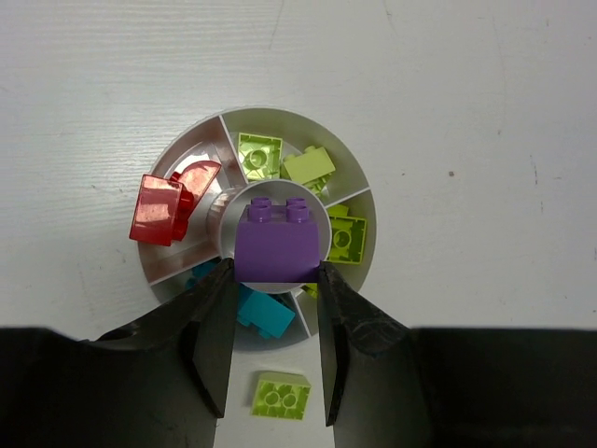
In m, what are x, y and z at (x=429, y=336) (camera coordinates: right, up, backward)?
(0.014, -0.011, -0.037)

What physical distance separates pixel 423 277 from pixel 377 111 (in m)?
0.168

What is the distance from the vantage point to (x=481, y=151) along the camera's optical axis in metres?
0.373

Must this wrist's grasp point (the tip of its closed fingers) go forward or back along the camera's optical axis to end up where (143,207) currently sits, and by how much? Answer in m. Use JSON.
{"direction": "forward", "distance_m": 0.022}

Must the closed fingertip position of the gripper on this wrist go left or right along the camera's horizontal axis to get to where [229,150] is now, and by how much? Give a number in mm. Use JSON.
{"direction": "left", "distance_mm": 31}

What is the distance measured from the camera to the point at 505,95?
37.7 cm

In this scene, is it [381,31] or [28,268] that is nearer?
[28,268]

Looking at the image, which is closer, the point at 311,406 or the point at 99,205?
the point at 99,205

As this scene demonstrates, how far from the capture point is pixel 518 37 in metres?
0.376

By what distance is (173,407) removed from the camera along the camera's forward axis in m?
0.068

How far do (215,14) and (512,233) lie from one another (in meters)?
0.363

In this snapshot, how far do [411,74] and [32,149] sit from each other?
1.065 ft

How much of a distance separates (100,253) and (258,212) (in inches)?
7.36

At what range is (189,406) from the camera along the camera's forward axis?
79 mm

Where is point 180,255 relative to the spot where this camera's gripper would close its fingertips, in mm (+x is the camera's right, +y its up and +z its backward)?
(-66, -1, -85)

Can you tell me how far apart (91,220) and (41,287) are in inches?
2.42

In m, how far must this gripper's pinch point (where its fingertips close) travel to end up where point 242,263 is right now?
0.016

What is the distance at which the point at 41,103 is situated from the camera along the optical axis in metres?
0.261

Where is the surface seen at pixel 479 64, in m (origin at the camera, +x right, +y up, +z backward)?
(0.190, 0.164, -0.365)

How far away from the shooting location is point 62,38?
262 mm

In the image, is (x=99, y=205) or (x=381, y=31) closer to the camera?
(x=99, y=205)

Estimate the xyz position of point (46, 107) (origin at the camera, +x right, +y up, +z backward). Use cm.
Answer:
(-17.8, 8.7, -26.2)

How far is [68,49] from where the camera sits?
26.4 cm

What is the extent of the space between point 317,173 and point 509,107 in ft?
0.878

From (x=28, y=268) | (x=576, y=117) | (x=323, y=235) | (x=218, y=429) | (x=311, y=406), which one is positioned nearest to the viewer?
(x=323, y=235)

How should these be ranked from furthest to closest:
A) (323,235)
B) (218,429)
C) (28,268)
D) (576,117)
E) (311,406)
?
(576,117) → (311,406) → (218,429) → (28,268) → (323,235)

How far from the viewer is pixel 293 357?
0.331 m
